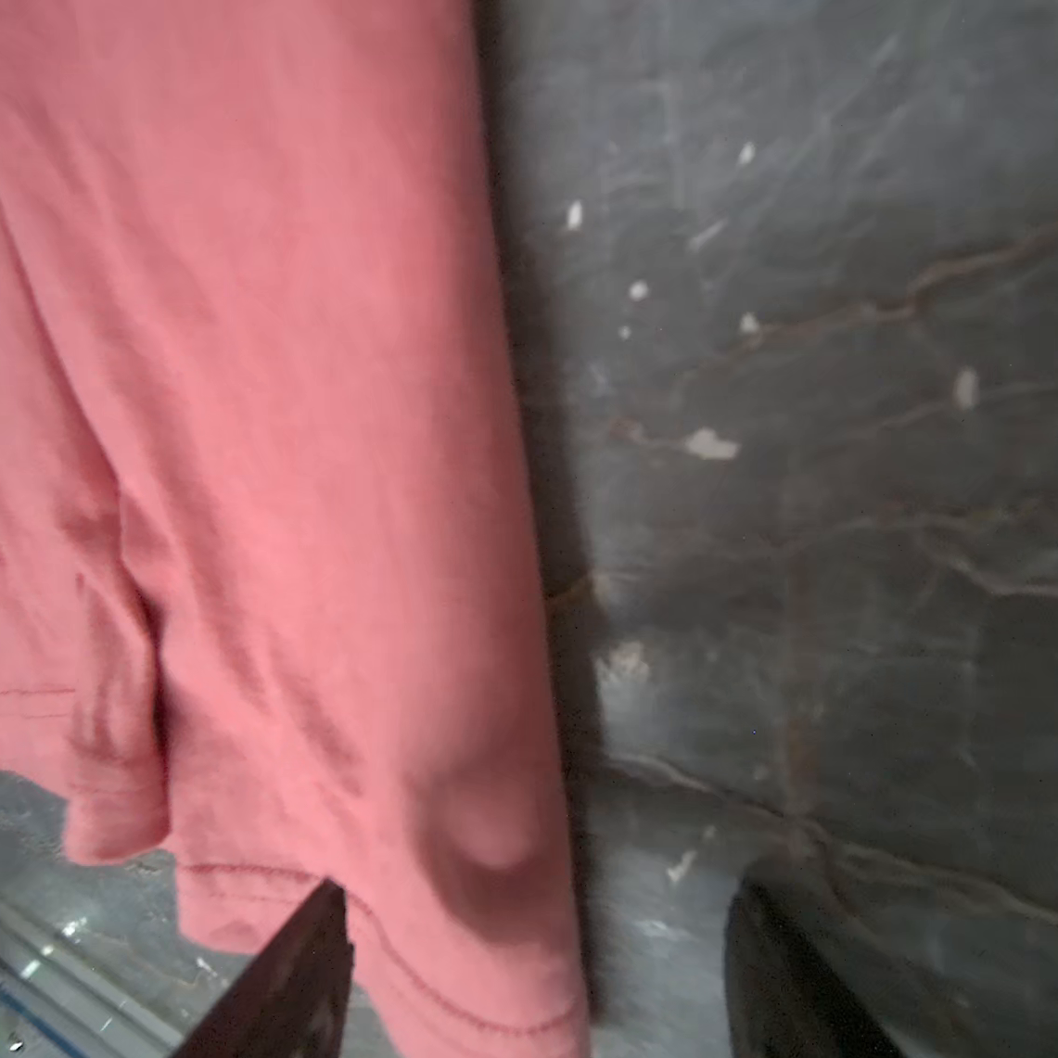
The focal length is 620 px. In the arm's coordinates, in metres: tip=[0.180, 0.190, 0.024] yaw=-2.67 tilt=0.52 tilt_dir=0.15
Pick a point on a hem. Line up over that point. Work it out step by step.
Hem: at (491, 1051)
Spot straight below the gripper: (551, 885)
Offset right in the image ≈ -0.009 m
Offset up in the image ≈ -0.033 m
Image right, in the arm's axes = (cos(yaw), sin(yaw)) = (cos(-2.67), sin(-2.67)) = (-0.891, -0.454)
Image up, in the arm's axes = (-sin(yaw), cos(yaw)) = (0.454, -0.891)
Move = offset right × image right + offset up × image up = -0.009 × (-0.891, -0.454) + (-0.033) × (0.454, -0.891) = (-0.007, 0.033) m
Goal = tip + move = (0.180, 0.190) + (-0.007, 0.033) = (0.173, 0.223) m
Distance to move = √((-0.007)² + 0.033²) = 0.034 m
Already lined up (within 0.02 m)? 0.034 ≥ 0.02, so no
